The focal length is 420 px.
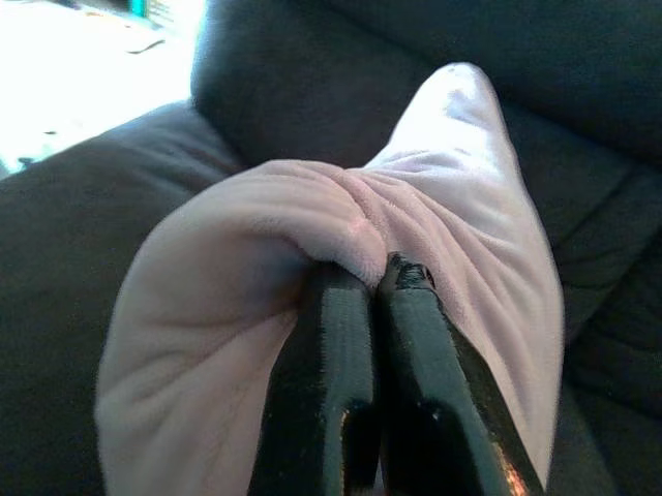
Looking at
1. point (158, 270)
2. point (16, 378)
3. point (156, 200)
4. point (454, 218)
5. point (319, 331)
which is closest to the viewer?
point (319, 331)

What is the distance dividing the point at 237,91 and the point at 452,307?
1.505ft

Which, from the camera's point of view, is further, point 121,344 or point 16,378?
point 16,378

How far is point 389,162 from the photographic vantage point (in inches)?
9.13

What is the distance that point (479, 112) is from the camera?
0.32 metres

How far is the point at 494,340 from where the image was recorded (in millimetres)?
123

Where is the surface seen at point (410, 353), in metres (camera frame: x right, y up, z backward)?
(0.011, -0.016, -0.062)

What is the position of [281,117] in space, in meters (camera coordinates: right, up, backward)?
(-0.067, 0.153, -0.492)

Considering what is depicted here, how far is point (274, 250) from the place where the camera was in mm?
93

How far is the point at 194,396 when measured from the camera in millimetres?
97

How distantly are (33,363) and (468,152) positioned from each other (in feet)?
0.93

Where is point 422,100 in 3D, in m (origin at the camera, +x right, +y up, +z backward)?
(0.068, 0.120, -0.341)

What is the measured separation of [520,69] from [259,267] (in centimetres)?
48.4

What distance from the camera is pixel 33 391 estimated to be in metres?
0.23

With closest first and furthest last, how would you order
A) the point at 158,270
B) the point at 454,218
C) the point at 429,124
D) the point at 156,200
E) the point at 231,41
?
the point at 158,270 → the point at 454,218 → the point at 429,124 → the point at 156,200 → the point at 231,41

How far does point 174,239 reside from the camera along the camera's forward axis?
101 millimetres

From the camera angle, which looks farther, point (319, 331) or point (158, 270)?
point (158, 270)

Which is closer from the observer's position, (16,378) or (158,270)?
(158,270)

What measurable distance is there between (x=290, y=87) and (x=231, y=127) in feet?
0.29

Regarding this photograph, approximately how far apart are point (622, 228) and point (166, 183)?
567 millimetres

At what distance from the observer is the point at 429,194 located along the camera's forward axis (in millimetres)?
179

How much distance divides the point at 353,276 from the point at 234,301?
32mm

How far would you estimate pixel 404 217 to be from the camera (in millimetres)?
114
